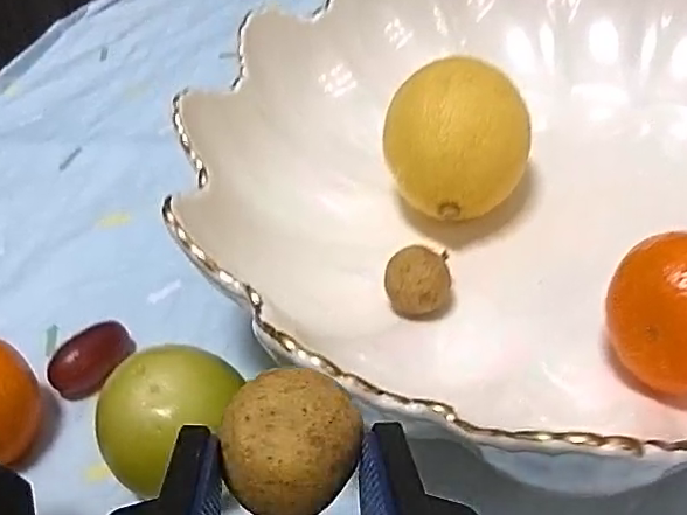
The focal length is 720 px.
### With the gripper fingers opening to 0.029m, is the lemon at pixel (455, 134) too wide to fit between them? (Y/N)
Y

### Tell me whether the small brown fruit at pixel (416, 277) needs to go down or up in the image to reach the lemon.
up

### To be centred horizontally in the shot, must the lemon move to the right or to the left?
left

